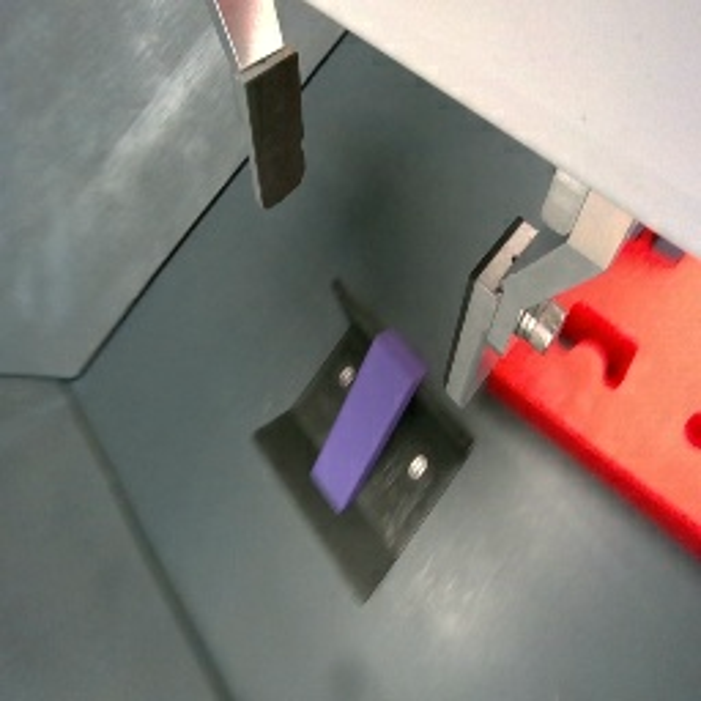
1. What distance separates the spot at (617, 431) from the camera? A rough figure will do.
0.25 metres from the camera.
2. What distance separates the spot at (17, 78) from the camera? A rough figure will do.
0.34 metres from the camera.
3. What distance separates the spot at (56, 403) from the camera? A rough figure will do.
0.39 metres from the camera.
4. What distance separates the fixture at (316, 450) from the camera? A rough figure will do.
0.33 metres from the camera.
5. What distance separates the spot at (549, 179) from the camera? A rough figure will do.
0.34 metres from the camera.
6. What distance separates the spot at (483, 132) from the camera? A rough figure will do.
0.37 metres from the camera.
